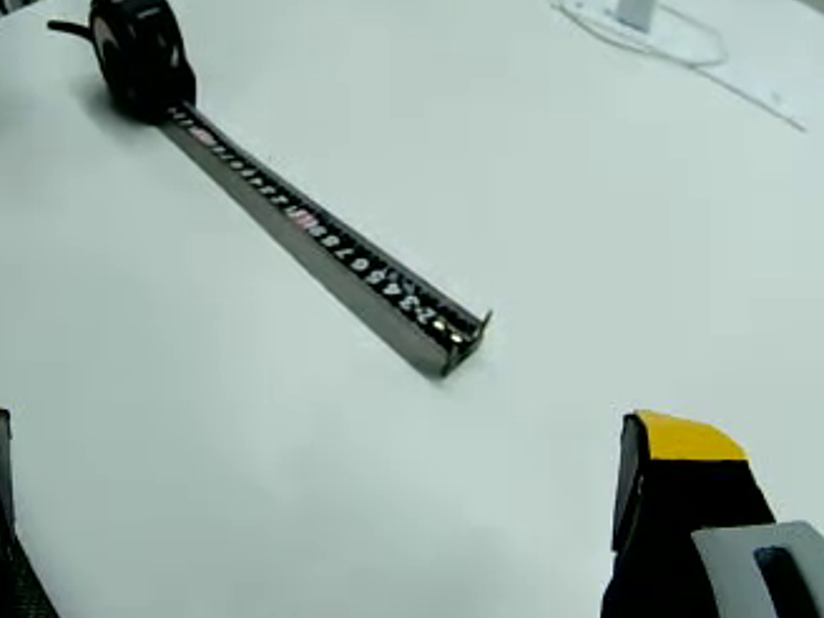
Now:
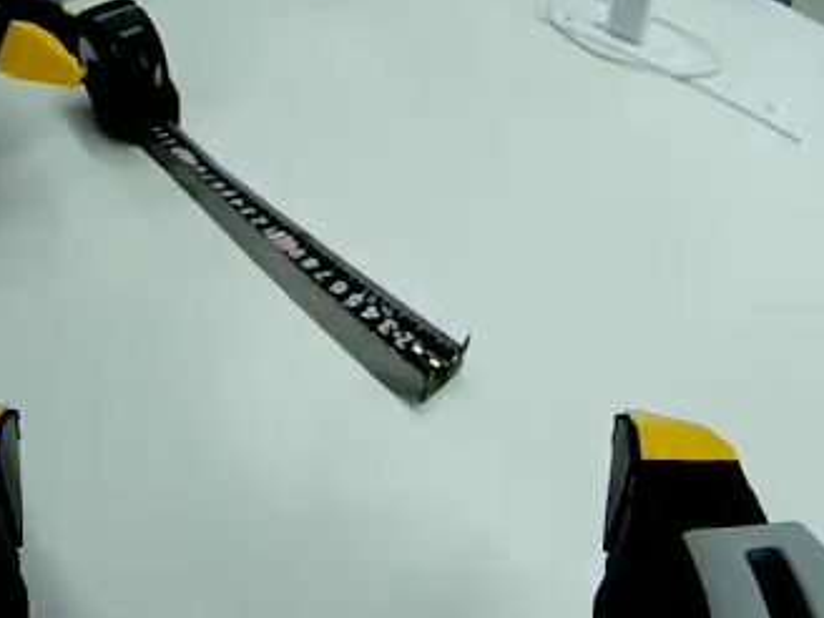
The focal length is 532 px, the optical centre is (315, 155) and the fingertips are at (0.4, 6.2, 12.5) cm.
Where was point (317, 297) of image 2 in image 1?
[339, 274]
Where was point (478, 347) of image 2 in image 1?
[497, 324]
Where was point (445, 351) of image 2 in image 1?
[467, 326]
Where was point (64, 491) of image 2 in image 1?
[78, 474]
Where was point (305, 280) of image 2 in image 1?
[326, 257]
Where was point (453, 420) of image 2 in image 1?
[472, 396]
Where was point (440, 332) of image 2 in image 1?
[461, 308]
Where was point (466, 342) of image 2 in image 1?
[487, 318]
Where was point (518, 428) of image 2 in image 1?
[535, 405]
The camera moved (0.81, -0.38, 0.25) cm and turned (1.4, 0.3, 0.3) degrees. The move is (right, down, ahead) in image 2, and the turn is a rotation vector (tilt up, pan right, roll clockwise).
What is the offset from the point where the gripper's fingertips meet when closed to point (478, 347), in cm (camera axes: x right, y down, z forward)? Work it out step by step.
Match in image 1: (497, 324)
Lens distortion: too large to triangulate
Estimated depth ≈ 21.0 cm
Right of the camera ≈ 7.0 cm
Down from the camera ≈ 8.2 cm
From the fingertips = (right, down, depth) − fingertips = (7.0, 8.2, 21.0) − (0.4, 6.2, 12.5) = (6.6, 2.0, 8.5) cm
Between the fingers? no
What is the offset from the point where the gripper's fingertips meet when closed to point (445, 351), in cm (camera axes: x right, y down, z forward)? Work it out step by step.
Match in image 1: (467, 326)
Lens distortion: large, but it mostly cancels out here
With the camera's turn undone = (467, 326) rotated by (-1.4, -0.3, -0.3) degrees = (466, 339)
Disparity in x = 466 − 445 = 21 px
Pixels from centre = 466 − 315 = 151 px
Depth = (focal length × move right − pixels from centre × move ahead) / disparity = (532 × 0.81 − 151 × 0.25) / 21 = (430.92 − 37.75) / 21 = 393.17 / 21 = 18.7 cm
Right of the camera ≈ 4.9 cm
Down from the camera ≈ 7.4 cm
From the fingertips = (right, down, depth) − fingertips = (4.9, 7.4, 18.7) − (0.4, 6.2, 12.5) = (4.5, 1.2, 6.2) cm
Between the fingers? no
